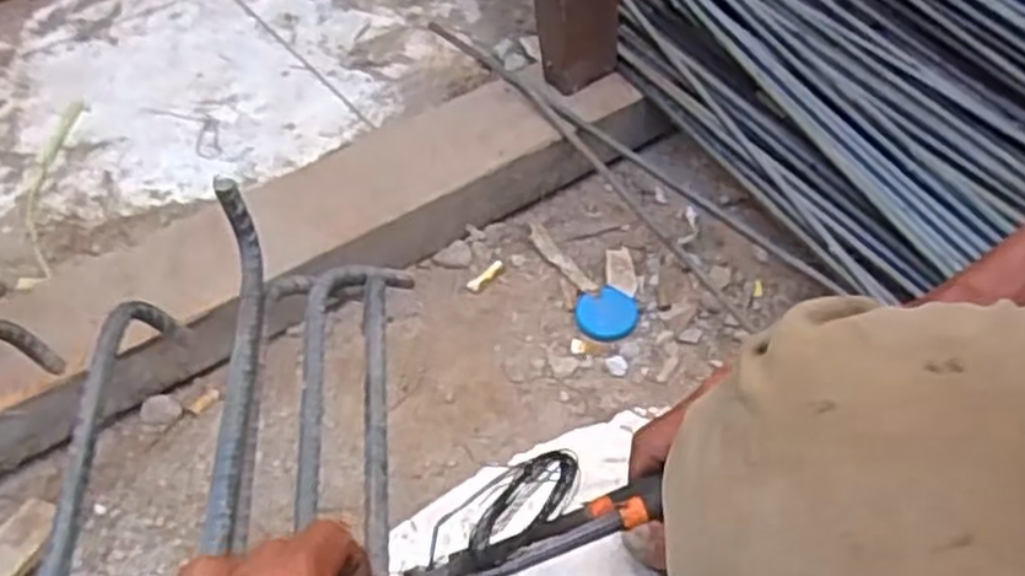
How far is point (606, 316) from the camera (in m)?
0.79
